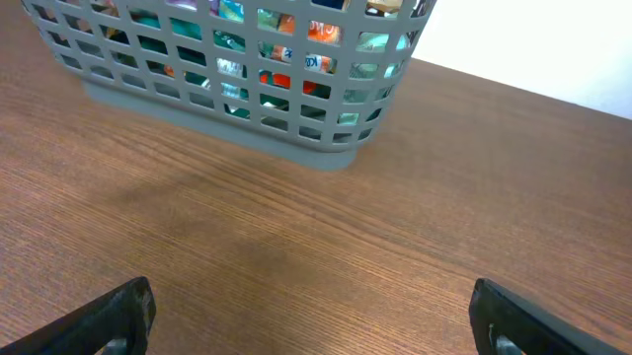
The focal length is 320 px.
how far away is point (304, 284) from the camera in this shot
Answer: 9.5 inches
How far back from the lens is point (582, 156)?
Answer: 16.5 inches
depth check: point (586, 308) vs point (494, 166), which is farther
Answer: point (494, 166)
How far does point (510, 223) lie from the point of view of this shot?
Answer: 12.4 inches
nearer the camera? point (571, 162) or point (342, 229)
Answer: point (342, 229)
